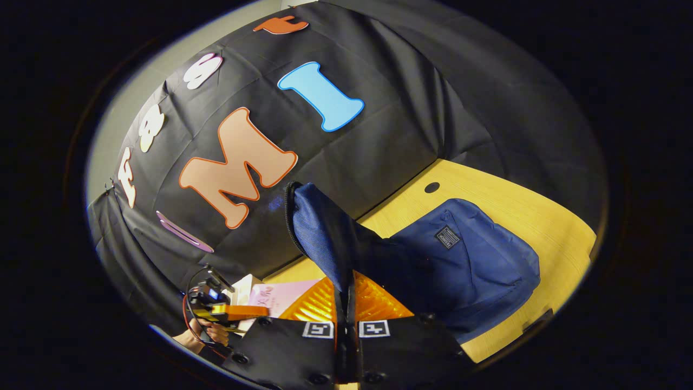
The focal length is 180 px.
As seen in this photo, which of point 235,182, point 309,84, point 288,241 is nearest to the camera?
point 309,84

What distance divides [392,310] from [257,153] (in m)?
0.363

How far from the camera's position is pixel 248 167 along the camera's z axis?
0.323 metres

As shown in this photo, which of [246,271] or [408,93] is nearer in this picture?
[408,93]

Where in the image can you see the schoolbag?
(471, 260)

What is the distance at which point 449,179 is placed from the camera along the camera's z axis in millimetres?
340

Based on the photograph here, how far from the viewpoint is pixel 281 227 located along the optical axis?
411 mm

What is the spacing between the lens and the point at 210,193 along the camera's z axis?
33.1 cm

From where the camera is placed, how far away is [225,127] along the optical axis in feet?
0.890

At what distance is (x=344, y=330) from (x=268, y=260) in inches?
19.48

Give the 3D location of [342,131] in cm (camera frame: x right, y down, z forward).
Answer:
(-0.8, -15.3, 32.2)

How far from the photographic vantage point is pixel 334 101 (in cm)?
28.9

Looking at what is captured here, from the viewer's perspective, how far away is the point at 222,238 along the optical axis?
1.320ft

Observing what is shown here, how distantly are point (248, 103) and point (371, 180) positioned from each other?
1.091 ft

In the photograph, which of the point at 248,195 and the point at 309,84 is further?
the point at 248,195

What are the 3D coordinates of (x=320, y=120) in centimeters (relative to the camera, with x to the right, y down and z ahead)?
(-5.2, -17.5, 30.4)

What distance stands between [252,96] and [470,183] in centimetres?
49.0

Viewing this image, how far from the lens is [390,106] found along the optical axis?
0.306m
